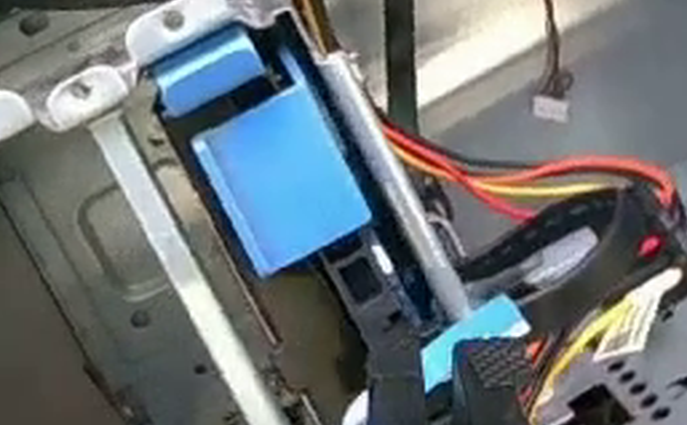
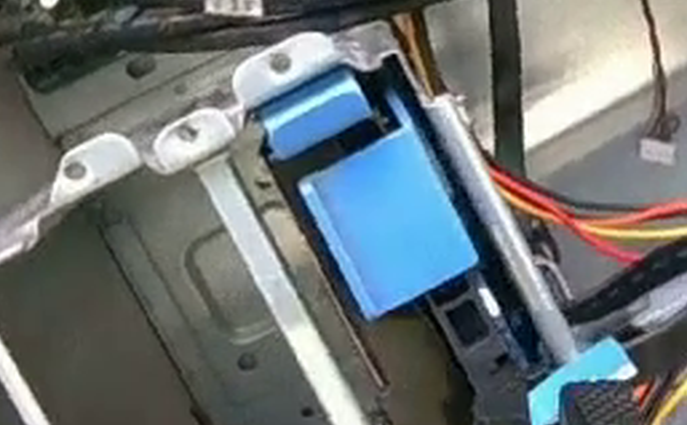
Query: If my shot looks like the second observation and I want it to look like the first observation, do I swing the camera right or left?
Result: right
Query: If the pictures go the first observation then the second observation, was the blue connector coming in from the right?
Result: no
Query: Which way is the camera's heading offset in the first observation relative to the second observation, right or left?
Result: right
